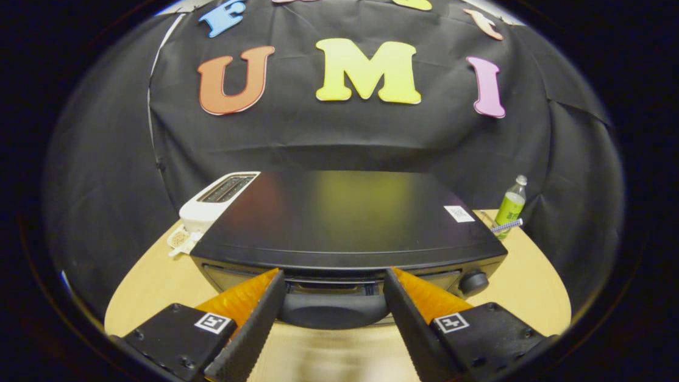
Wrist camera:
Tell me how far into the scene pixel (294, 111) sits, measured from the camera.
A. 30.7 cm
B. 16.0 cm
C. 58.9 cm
C
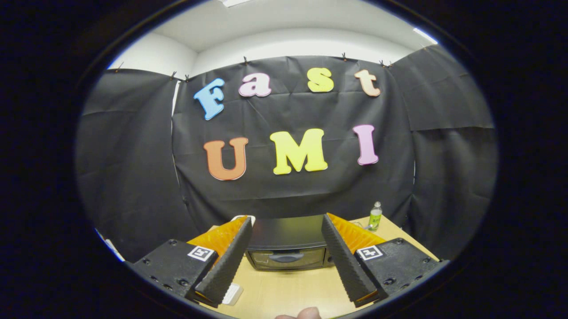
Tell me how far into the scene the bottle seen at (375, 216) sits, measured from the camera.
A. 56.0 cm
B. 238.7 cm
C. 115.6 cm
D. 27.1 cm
A
